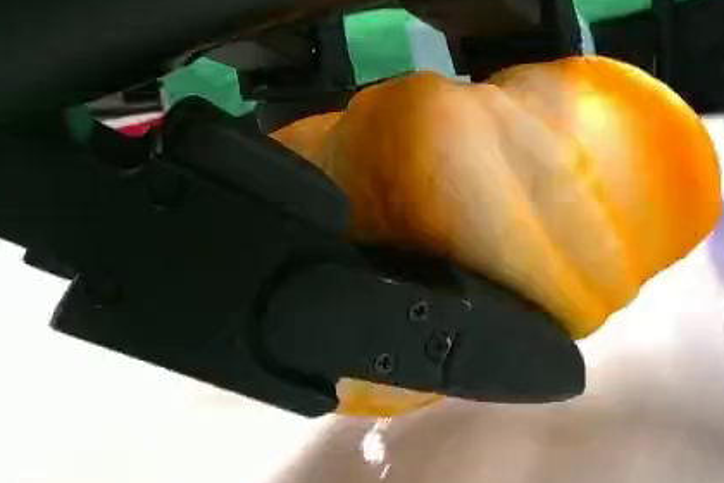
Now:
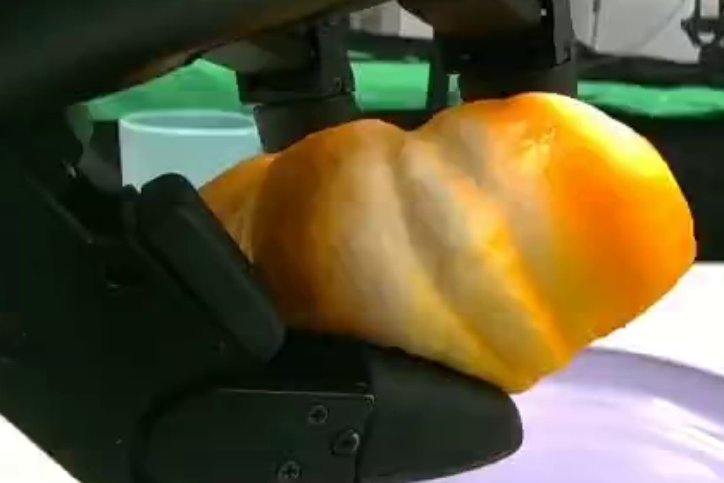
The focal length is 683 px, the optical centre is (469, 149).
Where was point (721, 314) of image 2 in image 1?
out of view
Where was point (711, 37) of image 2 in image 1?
out of view
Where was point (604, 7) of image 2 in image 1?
out of view
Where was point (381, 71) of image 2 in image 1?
out of view
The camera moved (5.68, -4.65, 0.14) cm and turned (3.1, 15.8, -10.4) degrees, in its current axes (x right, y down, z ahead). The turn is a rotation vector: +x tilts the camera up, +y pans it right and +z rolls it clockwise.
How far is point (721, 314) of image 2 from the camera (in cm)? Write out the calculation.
Same point in image 1: out of view, so can't triangulate
Depth by eye ≈ 39.6 cm
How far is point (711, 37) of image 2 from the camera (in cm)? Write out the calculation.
Same point in image 1: out of view, so can't triangulate
Depth by eye ≈ 111.2 cm
